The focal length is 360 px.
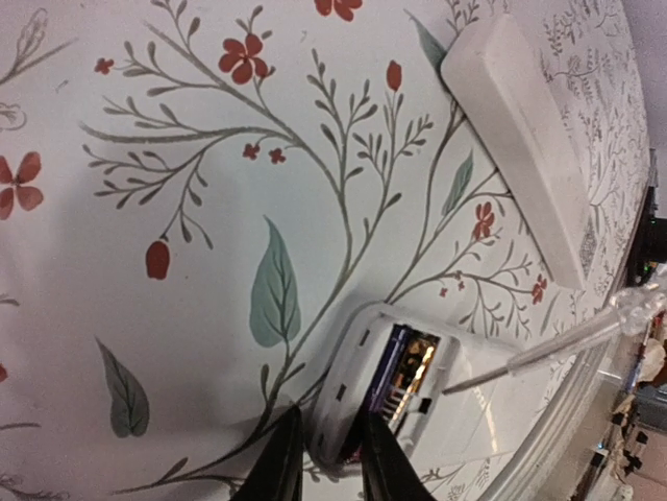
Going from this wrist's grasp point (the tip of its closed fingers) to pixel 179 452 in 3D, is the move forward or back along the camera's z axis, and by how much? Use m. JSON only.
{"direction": "back", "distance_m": 0.017}

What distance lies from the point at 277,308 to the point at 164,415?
1.59 inches

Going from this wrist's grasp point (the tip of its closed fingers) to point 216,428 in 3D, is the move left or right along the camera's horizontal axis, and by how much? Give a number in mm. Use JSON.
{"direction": "left", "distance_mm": 30}

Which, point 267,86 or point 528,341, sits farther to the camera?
point 528,341

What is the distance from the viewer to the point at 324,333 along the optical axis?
0.10 meters

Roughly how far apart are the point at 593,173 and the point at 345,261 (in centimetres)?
22.6

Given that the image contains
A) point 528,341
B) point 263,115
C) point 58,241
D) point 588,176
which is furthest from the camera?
point 588,176

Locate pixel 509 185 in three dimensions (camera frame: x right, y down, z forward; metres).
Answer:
(0.073, -0.025, 0.131)

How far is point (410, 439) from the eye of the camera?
10.1cm

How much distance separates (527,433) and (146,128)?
0.924 feet

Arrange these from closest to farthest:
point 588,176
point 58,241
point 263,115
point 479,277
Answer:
point 58,241 < point 263,115 < point 479,277 < point 588,176

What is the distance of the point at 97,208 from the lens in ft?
0.20

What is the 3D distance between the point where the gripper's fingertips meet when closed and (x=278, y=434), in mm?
21

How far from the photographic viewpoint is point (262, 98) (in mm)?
78

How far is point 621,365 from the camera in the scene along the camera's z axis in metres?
0.43

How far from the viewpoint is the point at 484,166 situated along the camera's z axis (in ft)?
0.41

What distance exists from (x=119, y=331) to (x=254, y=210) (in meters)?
0.04

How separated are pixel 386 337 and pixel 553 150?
10.0 centimetres

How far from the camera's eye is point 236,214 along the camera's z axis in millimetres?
79

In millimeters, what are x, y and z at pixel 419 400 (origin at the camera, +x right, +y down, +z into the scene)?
(28, 48, 101)

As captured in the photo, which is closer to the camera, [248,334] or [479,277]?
[248,334]

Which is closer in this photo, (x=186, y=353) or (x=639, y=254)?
(x=186, y=353)

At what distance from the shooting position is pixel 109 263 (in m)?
0.07

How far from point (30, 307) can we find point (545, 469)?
398mm

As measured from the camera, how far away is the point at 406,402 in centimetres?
9.8

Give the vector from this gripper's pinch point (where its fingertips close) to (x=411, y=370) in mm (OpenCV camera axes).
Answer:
(23, -16, 3)

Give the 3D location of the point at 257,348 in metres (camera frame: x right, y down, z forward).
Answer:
(-0.018, 0.026, 0.086)
